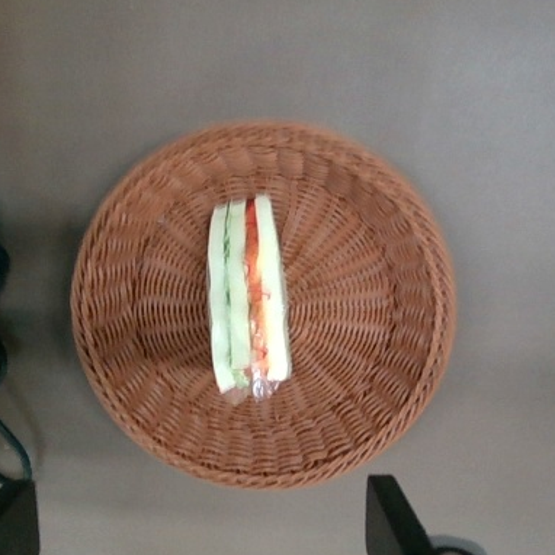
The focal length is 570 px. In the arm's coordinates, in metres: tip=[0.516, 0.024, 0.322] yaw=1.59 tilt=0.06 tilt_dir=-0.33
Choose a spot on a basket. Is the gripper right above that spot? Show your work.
Basket: pixel (363, 249)
Where the gripper would land: (262, 304)
Gap right in the picture: about 0.080 m
Gap up in the picture: about 0.026 m
Picture right, in the arm's axes = (cos(yaw), sin(yaw)) = (cos(1.59), sin(1.59)) = (-0.019, 1.000)
Picture up, in the arm's axes = (-sin(yaw), cos(yaw)) = (-1.000, -0.019)
Move = gap right * picture right + gap up * picture up = 0.080 * (-0.019, 1.000) + 0.026 * (-1.000, -0.019) = (-0.028, 0.080) m
Target = tip + move = (0.516, 0.024) + (-0.028, 0.080) = (0.488, 0.104) m
Length of the move = sqrt((-0.028)^2 + 0.080^2) = 0.085 m
Lined up (within 0.02 m)? 0.085 >= 0.02, so no
